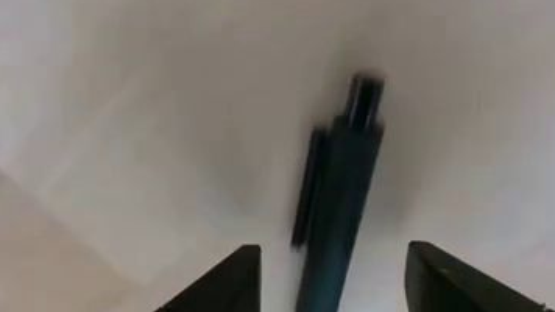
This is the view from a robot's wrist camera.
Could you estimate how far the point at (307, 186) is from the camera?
about 110 mm
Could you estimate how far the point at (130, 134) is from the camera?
about 107 mm
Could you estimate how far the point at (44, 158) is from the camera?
about 109 mm
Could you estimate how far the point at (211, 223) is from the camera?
about 116 mm
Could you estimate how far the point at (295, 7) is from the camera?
about 95 mm
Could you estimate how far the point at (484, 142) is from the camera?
about 106 mm
